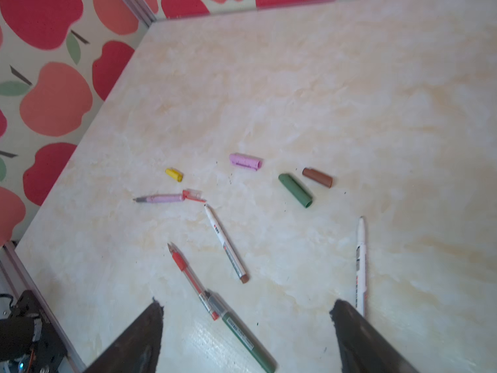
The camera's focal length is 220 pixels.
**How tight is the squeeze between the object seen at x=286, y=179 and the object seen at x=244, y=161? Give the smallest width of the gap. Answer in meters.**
approx. 0.038 m

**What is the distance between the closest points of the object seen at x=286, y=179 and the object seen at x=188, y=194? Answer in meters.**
approx. 0.138 m

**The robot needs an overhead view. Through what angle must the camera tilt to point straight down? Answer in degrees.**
approx. 32°

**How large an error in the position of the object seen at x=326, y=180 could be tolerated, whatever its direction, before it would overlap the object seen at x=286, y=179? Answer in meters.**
approx. 0.013 m

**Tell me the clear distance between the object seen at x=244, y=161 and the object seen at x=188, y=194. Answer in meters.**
approx. 0.076 m

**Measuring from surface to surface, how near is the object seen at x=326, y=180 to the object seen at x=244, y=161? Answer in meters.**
approx. 0.067 m

